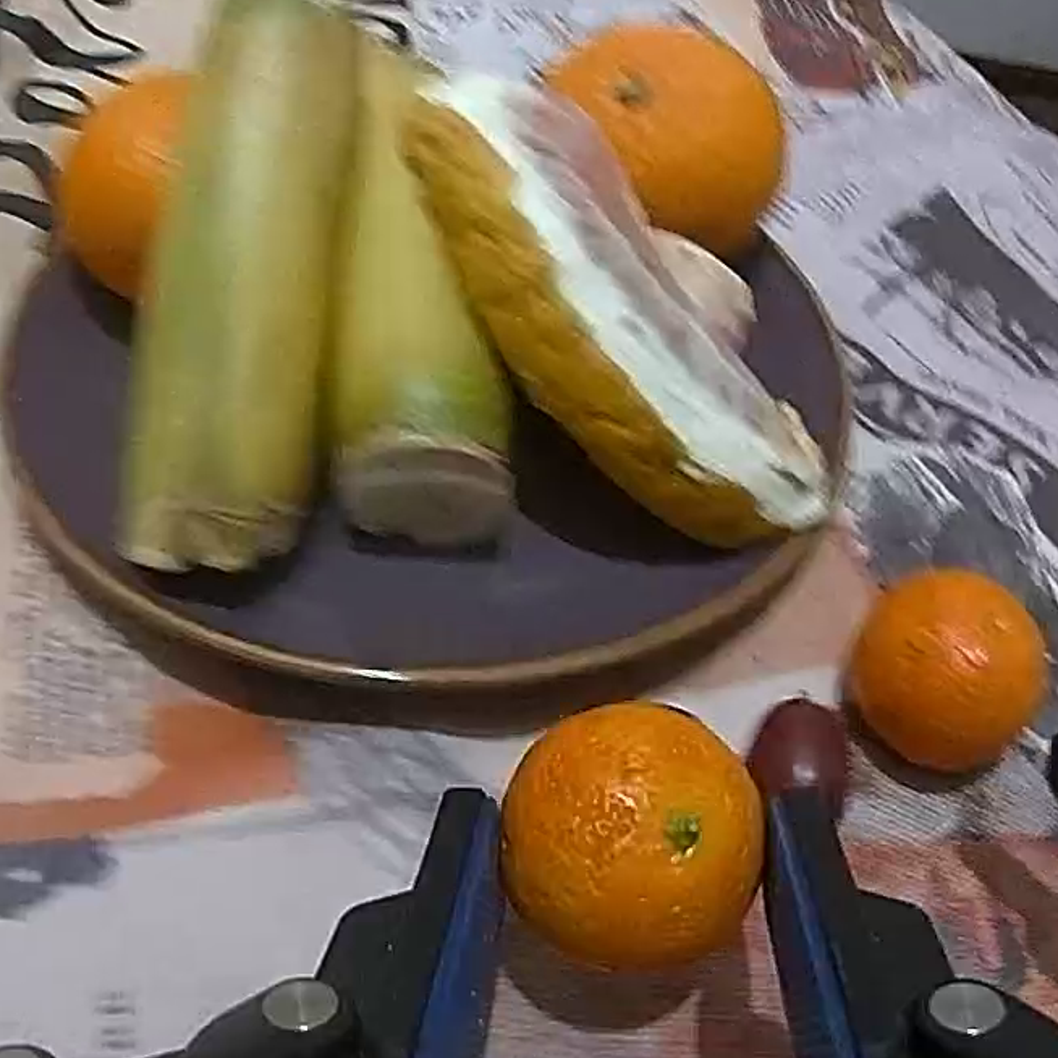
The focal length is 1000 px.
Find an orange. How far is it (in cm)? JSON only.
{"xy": [633, 821], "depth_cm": 10.8}
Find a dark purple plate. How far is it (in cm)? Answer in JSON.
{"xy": [578, 586], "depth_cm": 18.7}
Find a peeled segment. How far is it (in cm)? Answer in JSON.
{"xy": [534, 207], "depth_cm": 16.9}
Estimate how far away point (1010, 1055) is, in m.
0.070
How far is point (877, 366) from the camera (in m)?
0.259
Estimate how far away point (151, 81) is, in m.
0.188
